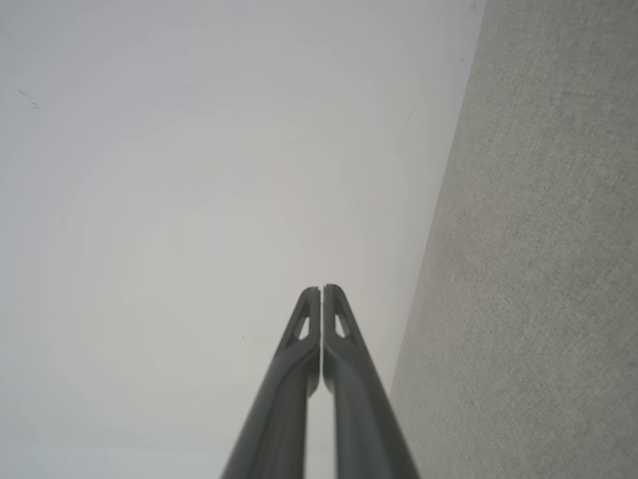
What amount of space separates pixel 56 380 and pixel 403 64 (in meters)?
0.951

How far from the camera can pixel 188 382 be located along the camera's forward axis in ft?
2.411

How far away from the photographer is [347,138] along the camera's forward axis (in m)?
0.535

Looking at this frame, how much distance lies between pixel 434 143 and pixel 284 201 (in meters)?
0.273

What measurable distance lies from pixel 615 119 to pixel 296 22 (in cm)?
43.2

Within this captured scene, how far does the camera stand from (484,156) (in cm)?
28.6

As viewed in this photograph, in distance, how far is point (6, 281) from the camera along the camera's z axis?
0.602 m

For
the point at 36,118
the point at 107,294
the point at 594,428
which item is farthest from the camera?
the point at 107,294

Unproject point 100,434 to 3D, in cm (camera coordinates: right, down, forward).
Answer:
(-54.6, 48.9, 80.2)

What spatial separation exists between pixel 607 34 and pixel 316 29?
39.4 centimetres

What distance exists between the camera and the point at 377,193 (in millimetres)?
576

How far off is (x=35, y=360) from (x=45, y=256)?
0.269 meters

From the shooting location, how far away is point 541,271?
7.99 inches

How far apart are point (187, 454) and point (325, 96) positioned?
0.920 meters

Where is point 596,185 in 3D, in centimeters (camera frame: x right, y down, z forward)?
(14.2, -2.8, 16.6)

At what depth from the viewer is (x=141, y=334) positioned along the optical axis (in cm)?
67.4

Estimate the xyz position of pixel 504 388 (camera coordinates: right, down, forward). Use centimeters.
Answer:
(13.2, 10.7, 23.6)

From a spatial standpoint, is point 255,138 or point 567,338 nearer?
point 567,338

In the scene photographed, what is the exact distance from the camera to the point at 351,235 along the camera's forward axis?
60.4cm

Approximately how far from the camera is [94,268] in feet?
2.006

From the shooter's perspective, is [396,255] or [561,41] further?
[396,255]

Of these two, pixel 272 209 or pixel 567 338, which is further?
pixel 272 209

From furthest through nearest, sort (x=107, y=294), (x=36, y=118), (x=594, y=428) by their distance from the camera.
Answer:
1. (x=107, y=294)
2. (x=36, y=118)
3. (x=594, y=428)
